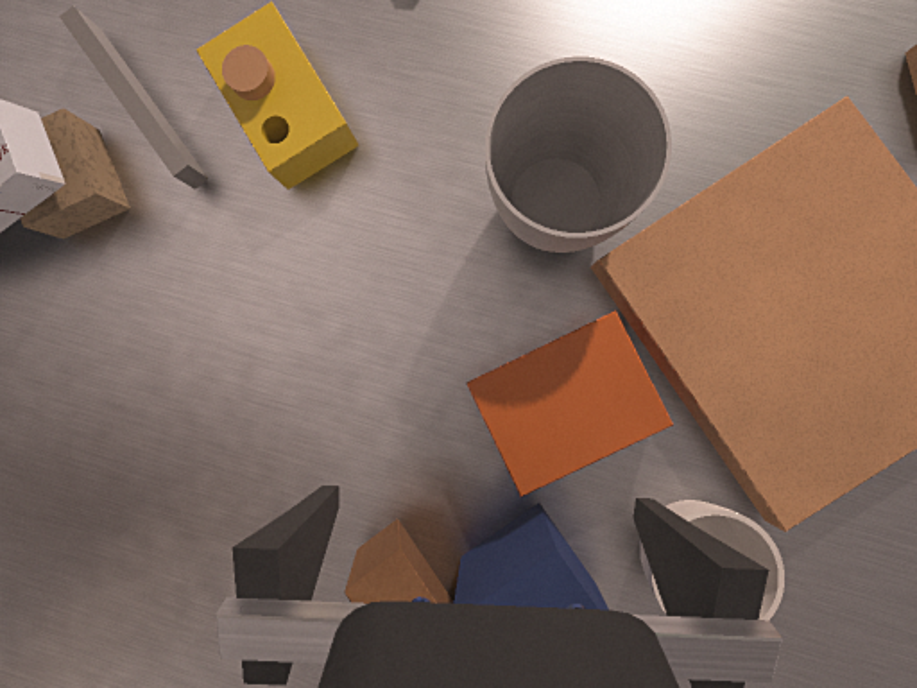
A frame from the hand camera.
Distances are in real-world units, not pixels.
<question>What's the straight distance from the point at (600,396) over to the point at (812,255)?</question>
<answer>5.5 in.</answer>
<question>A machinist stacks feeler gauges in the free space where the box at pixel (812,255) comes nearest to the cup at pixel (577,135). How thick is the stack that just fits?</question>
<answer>0.4 in.</answer>
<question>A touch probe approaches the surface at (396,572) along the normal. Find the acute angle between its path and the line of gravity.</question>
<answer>13 degrees.</answer>
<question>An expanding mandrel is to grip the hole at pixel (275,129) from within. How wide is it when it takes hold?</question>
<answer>0.6 in.</answer>
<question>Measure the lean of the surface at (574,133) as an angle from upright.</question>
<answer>15 degrees.</answer>
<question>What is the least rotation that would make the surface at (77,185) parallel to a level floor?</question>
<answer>0 degrees.</answer>
